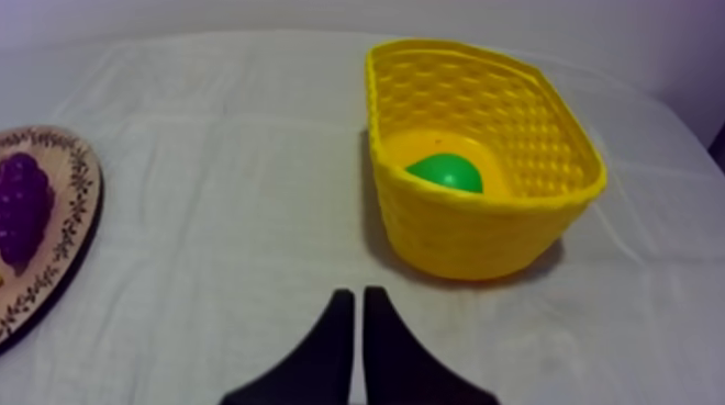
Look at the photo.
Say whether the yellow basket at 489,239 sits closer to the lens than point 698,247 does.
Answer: Yes
